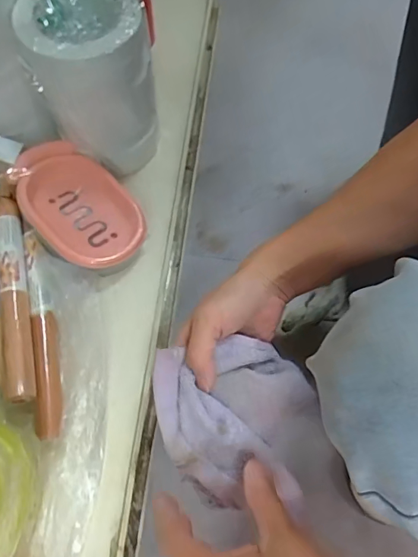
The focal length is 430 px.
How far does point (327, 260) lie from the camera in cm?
36.5

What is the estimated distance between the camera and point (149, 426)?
16.82 inches

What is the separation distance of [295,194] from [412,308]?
0.507 meters

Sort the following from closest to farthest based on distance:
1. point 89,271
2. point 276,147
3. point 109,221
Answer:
point 89,271 < point 109,221 < point 276,147

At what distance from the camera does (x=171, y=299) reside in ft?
1.589

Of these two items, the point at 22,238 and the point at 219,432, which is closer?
the point at 219,432

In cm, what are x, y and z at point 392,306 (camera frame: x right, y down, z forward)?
(8.7, 1.4, 21.0)

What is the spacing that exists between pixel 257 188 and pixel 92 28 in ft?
1.198

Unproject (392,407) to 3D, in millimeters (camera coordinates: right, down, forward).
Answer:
(83, 59, 199)

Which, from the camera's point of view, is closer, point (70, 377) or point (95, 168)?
point (70, 377)

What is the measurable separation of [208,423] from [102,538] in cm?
16.1

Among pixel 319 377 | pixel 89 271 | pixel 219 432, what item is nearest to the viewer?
pixel 319 377

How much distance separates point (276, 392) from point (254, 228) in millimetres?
361

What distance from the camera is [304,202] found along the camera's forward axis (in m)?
0.688

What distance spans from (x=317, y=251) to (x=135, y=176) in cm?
24.4

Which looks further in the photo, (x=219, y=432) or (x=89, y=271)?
(x=89, y=271)

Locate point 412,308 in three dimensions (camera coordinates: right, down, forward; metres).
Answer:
(0.094, 0.014, 0.203)

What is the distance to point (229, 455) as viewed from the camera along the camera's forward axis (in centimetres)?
31.9

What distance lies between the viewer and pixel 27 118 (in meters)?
0.456

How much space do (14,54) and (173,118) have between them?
0.224 meters

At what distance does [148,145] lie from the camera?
1.639 ft

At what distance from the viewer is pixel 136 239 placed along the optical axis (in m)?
0.448

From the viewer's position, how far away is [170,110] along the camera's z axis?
0.579 m
